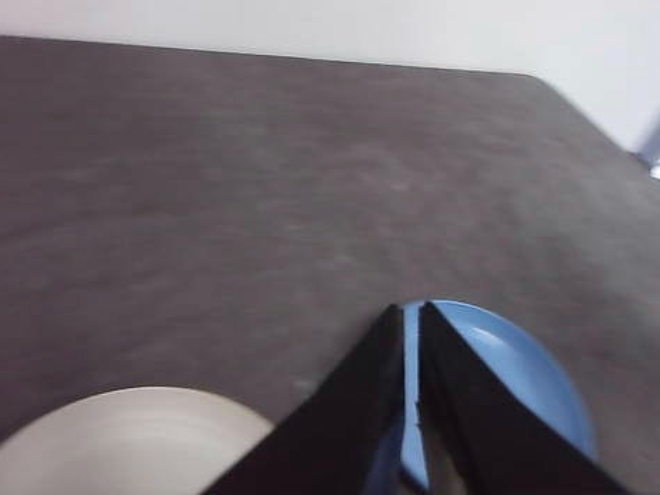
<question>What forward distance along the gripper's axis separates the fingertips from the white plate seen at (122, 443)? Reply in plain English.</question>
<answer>Estimated 208 mm.</answer>
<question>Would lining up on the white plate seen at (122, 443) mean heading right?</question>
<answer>nope</answer>
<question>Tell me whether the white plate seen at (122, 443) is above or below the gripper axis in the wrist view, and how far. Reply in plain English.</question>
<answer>That's 227 mm down, gripper frame.</answer>
